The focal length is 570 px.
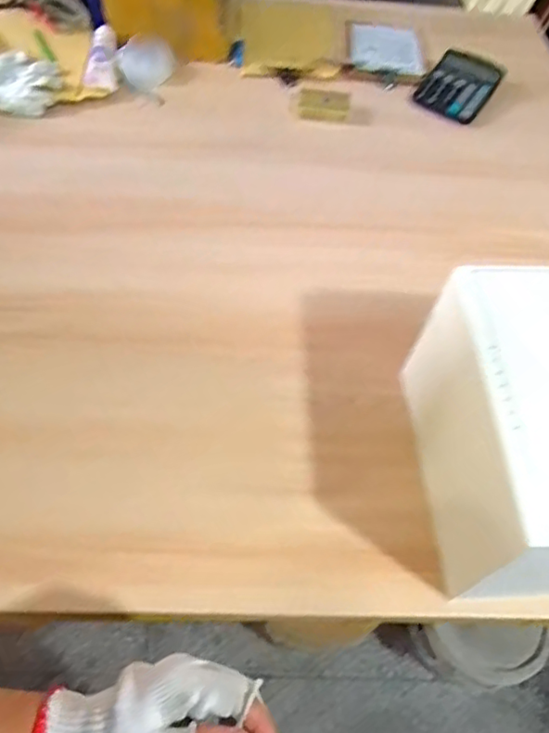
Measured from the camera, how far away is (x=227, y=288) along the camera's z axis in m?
0.756

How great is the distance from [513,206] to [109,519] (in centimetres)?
70.9

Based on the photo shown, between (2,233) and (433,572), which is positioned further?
(2,233)

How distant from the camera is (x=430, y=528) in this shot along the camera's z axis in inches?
23.18

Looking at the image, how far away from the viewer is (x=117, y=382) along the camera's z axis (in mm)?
666

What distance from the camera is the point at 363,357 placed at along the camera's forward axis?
2.292ft

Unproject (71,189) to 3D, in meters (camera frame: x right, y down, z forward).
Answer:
(-0.298, -0.260, 0.843)

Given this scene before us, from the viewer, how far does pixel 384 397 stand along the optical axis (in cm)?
66.9

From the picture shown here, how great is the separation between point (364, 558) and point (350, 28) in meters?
0.995

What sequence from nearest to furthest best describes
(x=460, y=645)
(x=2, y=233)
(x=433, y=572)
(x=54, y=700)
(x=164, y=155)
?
(x=54, y=700) < (x=433, y=572) < (x=2, y=233) < (x=164, y=155) < (x=460, y=645)

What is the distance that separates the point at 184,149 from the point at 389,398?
1.664 ft

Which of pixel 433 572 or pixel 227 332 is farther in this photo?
pixel 227 332

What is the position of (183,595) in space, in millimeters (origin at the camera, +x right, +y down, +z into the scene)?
(-87, 217, 545)

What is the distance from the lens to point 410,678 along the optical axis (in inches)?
49.12

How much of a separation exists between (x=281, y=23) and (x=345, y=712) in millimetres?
1368

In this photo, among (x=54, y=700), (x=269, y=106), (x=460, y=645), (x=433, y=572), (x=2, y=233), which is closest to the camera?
(x=54, y=700)

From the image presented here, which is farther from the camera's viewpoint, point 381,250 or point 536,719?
point 536,719

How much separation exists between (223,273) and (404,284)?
24.2 cm

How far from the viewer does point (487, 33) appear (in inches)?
45.30

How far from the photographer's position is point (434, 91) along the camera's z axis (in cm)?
99.5

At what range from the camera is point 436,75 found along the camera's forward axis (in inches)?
39.91

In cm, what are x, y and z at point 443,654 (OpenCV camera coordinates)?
(33.1, 56.3, 112.1)

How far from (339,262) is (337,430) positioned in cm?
25.9
